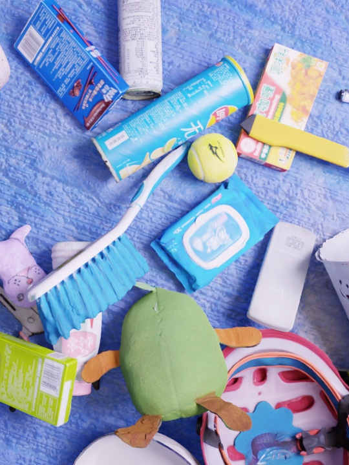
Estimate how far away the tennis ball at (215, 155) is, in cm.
78.5
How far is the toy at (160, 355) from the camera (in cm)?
71.9
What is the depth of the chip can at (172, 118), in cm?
78.4
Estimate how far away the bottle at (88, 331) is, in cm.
77.9
